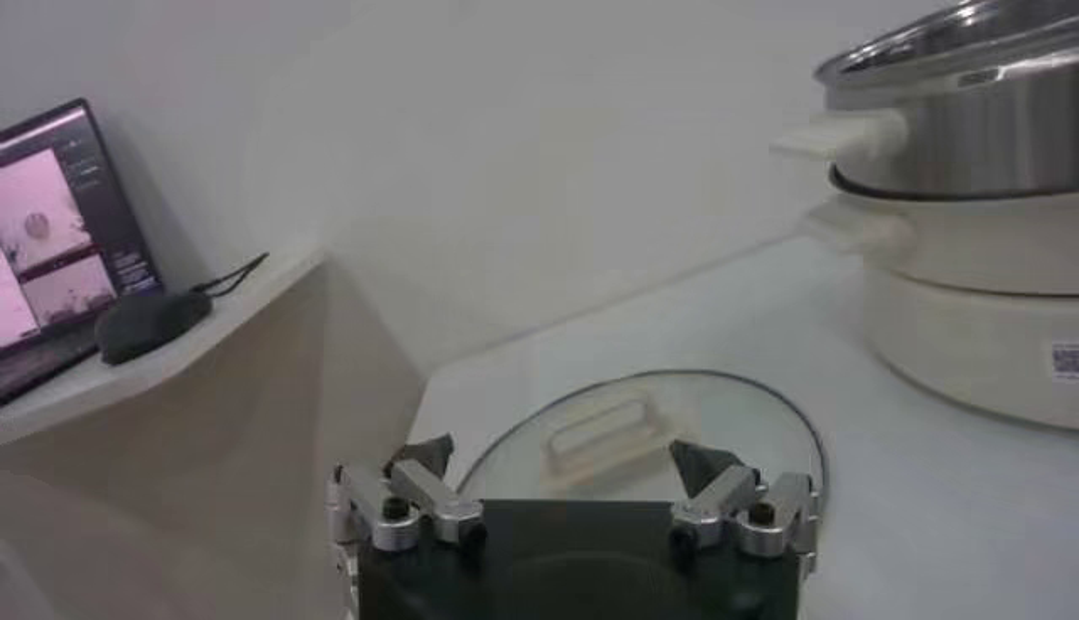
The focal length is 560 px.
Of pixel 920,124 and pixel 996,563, pixel 920,124 is higher.
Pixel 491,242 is 126 millimeters above the table.
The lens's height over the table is 277 millimeters.
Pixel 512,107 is 263 millimeters above the table.
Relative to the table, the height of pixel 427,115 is 289 millimeters.
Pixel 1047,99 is 193 millimeters above the table.
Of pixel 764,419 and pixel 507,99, pixel 764,419 is lower.
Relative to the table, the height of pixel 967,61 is 216 millimeters.
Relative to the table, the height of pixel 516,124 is 244 millimeters.
